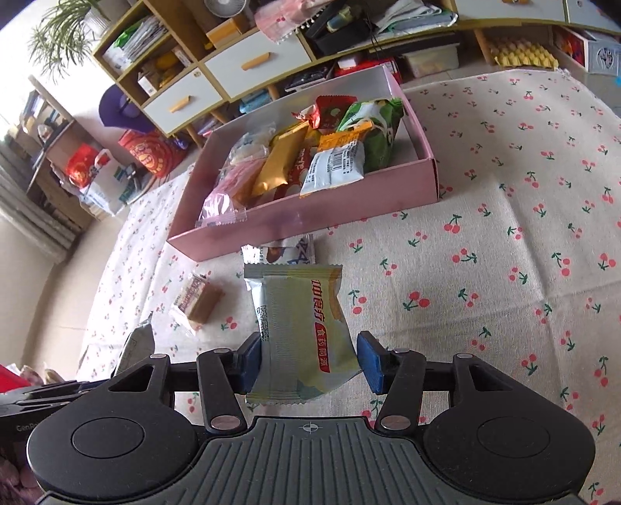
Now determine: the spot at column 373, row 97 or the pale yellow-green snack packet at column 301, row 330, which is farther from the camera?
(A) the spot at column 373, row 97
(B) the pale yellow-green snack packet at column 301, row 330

(A) the spot at column 373, row 97

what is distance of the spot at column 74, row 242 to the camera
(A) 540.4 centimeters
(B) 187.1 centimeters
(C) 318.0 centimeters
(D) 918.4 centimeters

(B) 187.1 centimeters

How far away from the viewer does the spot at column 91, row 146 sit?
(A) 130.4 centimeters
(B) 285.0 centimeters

(A) 130.4 centimeters

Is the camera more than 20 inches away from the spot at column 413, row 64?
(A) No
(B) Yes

(B) Yes

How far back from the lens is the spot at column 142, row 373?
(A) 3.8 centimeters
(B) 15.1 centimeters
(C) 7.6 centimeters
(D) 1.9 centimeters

(C) 7.6 centimeters

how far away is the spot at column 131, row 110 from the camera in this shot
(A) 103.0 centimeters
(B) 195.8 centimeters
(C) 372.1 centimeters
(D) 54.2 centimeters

(A) 103.0 centimeters

